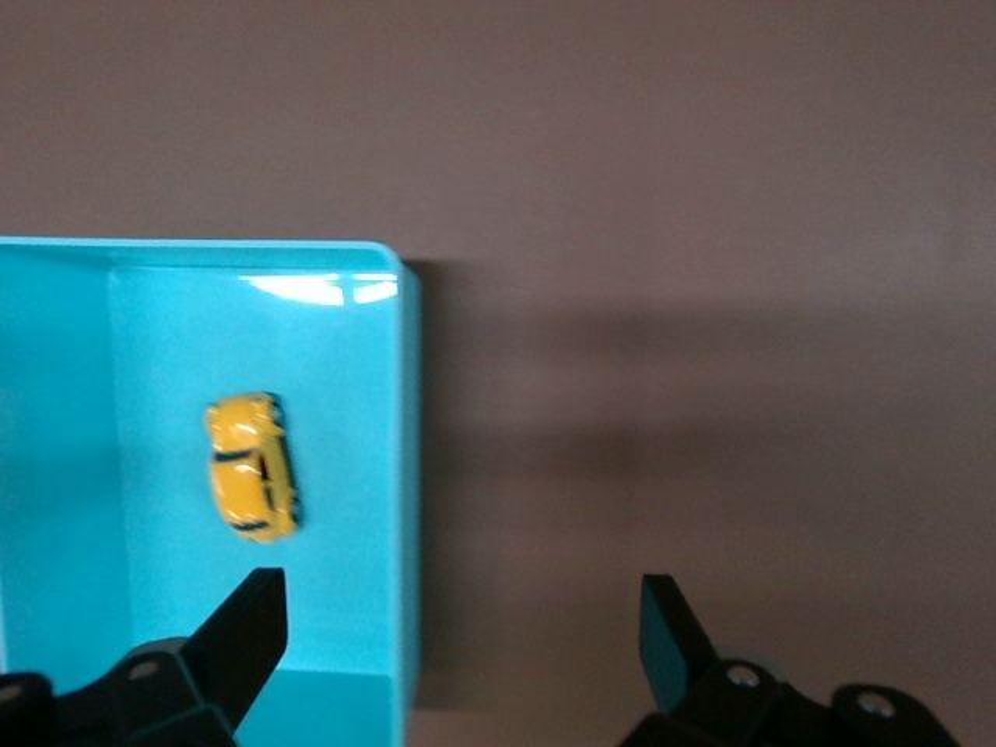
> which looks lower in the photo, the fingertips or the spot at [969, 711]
the spot at [969, 711]
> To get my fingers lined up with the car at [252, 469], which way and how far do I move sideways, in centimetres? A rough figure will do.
left by 16 centimetres
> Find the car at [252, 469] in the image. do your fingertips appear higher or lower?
lower
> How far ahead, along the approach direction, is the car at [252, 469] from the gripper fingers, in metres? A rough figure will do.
about 0.23 metres
